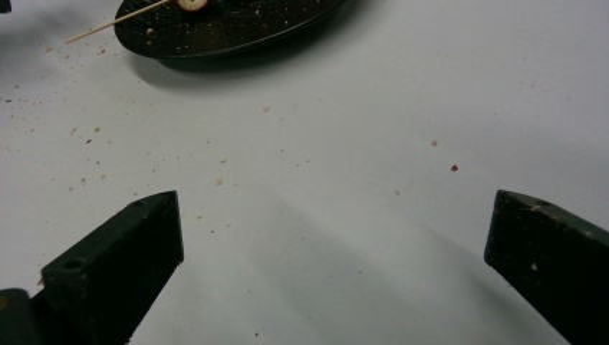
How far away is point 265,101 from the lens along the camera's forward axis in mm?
183

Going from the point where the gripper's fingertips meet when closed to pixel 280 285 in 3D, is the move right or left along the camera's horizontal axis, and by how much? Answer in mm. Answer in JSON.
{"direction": "left", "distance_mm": 18}

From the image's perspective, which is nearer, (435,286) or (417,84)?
(435,286)

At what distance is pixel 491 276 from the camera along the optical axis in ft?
0.342

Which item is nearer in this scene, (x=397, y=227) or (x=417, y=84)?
(x=397, y=227)

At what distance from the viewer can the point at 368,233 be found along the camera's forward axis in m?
0.122

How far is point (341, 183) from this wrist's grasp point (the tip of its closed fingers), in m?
0.027

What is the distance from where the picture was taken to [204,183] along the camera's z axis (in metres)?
0.155

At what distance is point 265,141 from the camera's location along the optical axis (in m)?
0.163

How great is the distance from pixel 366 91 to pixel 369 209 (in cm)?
7.3

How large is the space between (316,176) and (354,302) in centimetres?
5.7

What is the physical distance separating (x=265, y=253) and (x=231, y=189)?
0.039 metres

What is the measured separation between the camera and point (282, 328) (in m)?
0.108

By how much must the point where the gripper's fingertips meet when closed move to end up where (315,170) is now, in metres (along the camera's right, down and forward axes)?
(-0.004, -0.007, 0.033)

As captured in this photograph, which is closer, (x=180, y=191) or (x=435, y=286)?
(x=435, y=286)

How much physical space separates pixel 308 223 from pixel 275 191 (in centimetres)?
2.3

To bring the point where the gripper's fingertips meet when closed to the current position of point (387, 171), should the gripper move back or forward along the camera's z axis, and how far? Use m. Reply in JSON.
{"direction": "forward", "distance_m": 0.025}

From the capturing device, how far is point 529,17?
0.583 ft

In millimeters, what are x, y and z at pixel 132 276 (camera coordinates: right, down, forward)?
(-36, 22, 66)

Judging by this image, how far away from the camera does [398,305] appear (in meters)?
0.105

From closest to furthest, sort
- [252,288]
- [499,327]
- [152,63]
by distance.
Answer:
[499,327], [252,288], [152,63]

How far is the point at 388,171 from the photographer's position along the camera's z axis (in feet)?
0.450

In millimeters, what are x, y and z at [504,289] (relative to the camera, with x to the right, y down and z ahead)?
(66, 38, 101)

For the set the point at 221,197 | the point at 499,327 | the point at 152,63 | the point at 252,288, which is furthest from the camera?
the point at 152,63

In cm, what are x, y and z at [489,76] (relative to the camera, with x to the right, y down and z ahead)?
(9.4, -4.8, 15.8)

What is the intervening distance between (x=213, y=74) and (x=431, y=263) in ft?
0.579
